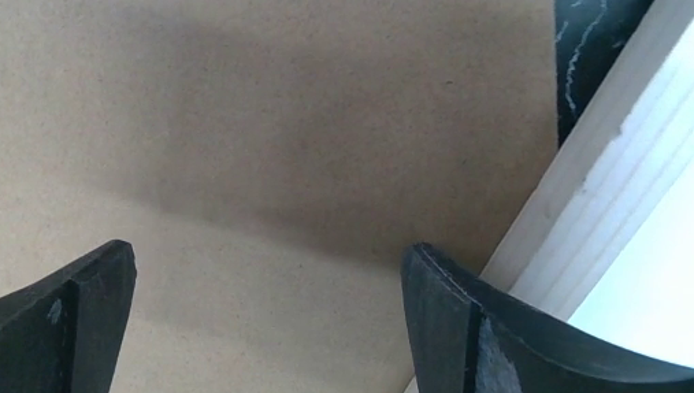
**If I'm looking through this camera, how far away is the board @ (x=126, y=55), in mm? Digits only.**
147

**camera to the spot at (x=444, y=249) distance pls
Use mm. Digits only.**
157

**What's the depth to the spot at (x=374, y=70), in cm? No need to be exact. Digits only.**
14

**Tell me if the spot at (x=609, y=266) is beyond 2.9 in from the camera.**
yes

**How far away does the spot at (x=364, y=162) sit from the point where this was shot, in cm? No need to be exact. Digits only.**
15

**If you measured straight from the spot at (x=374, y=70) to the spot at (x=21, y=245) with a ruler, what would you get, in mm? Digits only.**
128

